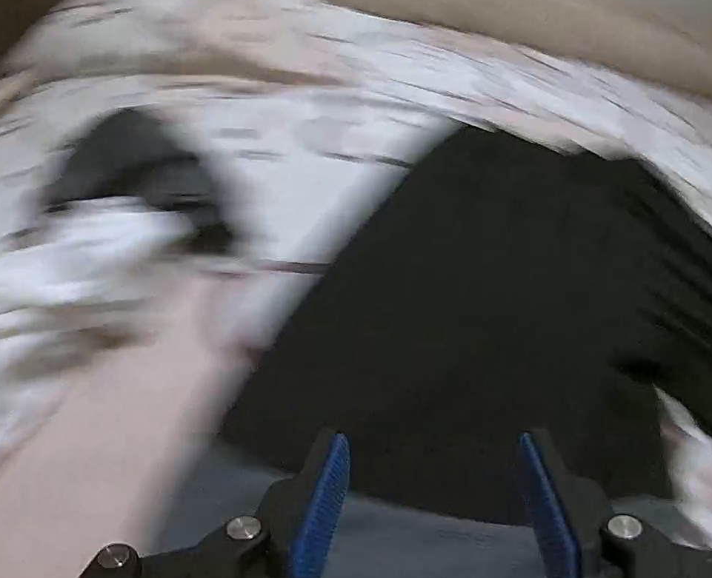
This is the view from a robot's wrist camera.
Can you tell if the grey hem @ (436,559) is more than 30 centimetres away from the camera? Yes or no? no
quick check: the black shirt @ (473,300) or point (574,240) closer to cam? the black shirt @ (473,300)
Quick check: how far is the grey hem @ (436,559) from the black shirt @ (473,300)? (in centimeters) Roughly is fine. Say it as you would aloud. seventeen centimetres
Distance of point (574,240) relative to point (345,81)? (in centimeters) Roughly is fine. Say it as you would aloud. thirty-nine centimetres
